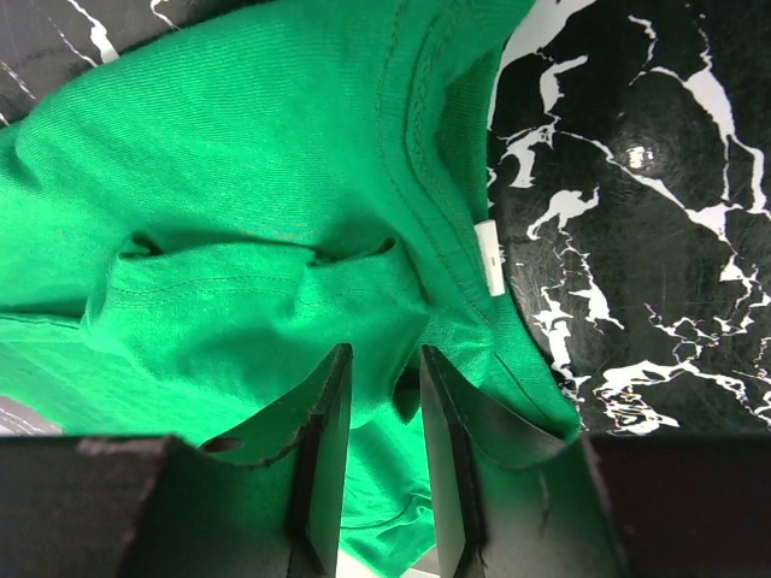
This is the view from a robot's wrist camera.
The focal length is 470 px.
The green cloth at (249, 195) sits 0.066m from the gripper's fingertips.
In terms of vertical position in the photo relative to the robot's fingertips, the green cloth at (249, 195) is further up.
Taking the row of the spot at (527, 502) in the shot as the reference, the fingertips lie above it.
